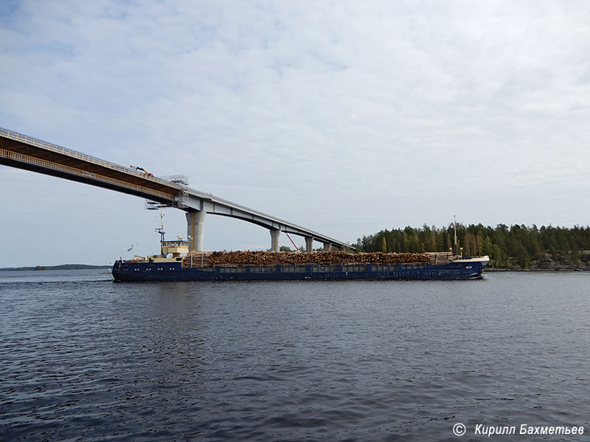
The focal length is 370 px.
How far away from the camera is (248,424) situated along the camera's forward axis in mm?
10555

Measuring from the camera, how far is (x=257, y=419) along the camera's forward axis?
1088 cm

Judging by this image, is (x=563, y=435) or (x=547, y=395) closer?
(x=563, y=435)

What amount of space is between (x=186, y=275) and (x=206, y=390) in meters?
66.0

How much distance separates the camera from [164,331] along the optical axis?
78.4ft

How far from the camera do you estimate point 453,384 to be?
13625mm

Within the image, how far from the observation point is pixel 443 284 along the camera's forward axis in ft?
198

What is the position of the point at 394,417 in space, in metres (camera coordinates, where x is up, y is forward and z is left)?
(-5.90, 10.97, -3.00)

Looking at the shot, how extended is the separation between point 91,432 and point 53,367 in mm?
7903

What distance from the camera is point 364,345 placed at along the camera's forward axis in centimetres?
1923

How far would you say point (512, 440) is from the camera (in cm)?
970

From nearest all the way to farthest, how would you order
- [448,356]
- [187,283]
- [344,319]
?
[448,356] < [344,319] < [187,283]

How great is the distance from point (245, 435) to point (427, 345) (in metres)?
12.6

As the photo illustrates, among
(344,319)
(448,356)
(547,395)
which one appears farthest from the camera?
(344,319)

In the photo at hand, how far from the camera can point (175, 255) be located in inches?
3113

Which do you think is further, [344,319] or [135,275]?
[135,275]

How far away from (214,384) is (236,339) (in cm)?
714

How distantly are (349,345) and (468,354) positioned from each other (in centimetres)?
578

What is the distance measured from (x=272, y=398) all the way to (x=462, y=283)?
59351 mm

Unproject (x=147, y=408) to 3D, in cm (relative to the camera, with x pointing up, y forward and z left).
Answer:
(-614, 1195, 484)

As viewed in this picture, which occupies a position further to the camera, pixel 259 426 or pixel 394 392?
pixel 394 392

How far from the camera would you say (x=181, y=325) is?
25.8 m

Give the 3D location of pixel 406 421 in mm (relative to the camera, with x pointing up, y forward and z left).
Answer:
(-5886, 10734, -3284)
